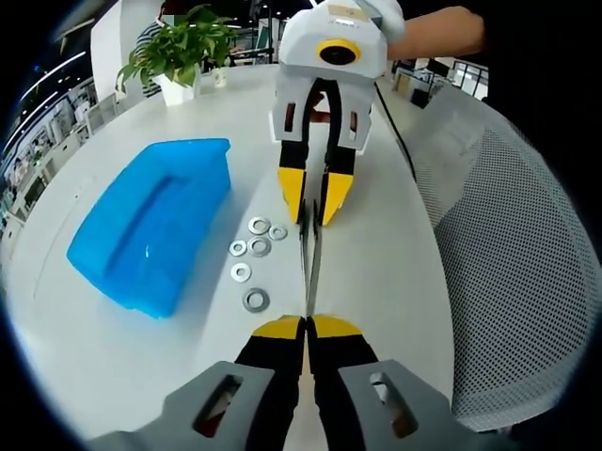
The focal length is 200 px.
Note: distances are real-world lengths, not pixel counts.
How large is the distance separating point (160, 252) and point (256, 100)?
0.464 metres

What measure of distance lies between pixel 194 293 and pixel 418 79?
18.509 ft

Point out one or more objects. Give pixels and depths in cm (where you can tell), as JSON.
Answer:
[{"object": "grey mesh chair", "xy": [528, 282]}, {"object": "potted plant", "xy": [175, 52]}, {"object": "blue container", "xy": [141, 226], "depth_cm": 15.7}]

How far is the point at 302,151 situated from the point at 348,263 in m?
0.095

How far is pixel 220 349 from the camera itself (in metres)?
0.105

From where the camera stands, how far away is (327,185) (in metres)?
0.154

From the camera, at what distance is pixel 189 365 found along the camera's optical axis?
0.092m

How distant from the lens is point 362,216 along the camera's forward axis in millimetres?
186

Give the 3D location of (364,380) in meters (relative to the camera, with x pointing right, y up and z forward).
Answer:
(0.019, -0.048, 0.046)

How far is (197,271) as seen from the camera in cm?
13.9

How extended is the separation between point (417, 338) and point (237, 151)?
291 millimetres

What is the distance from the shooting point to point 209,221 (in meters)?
0.166

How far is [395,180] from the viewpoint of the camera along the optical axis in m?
0.229

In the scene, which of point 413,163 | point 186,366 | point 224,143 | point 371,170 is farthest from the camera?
point 413,163

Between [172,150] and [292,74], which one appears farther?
[172,150]

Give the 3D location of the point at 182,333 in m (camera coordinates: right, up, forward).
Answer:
(-0.087, -0.076, 0.106)

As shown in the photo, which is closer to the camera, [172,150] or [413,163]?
[172,150]

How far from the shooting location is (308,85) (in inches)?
5.14
